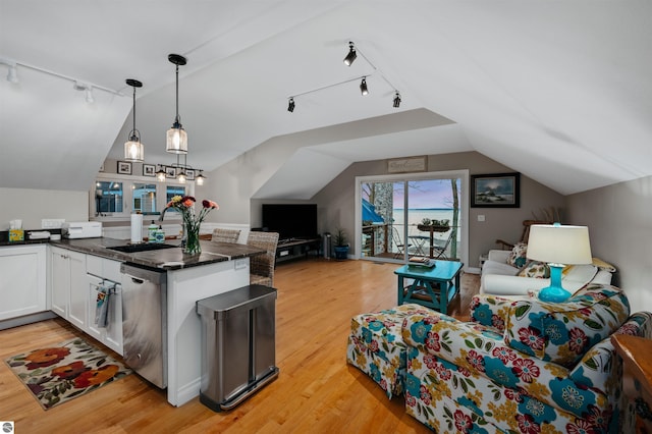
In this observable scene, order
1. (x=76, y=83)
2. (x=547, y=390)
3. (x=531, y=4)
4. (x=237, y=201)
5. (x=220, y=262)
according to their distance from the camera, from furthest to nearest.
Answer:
(x=237, y=201)
(x=76, y=83)
(x=220, y=262)
(x=547, y=390)
(x=531, y=4)

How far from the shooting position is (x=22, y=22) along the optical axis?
6.08 ft

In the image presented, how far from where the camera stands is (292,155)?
5359 millimetres

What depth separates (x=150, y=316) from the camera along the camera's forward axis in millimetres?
1955

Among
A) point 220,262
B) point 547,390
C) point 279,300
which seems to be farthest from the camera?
point 279,300

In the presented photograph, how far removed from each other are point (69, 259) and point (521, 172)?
6.46m

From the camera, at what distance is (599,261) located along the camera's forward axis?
274cm

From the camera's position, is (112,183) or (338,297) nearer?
(338,297)

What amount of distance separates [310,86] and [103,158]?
261cm

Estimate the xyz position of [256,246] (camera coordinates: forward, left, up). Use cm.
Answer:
(336, 81, -34)

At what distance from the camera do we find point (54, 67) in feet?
7.75

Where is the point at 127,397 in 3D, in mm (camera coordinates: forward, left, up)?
(1953, 1336, -1220)

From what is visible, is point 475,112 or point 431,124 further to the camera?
point 431,124

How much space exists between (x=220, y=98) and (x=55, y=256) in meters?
2.56

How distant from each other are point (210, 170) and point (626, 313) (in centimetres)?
682

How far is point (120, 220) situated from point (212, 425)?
478cm

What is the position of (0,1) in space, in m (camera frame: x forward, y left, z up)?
(1.67, 1.88, 1.24)

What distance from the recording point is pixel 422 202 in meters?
6.36

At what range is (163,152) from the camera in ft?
17.0

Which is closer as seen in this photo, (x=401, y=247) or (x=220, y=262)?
(x=220, y=262)

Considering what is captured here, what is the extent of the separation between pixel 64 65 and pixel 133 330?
2.18m

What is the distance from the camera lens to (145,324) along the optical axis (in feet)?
6.56

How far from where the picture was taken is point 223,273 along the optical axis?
2.17 metres
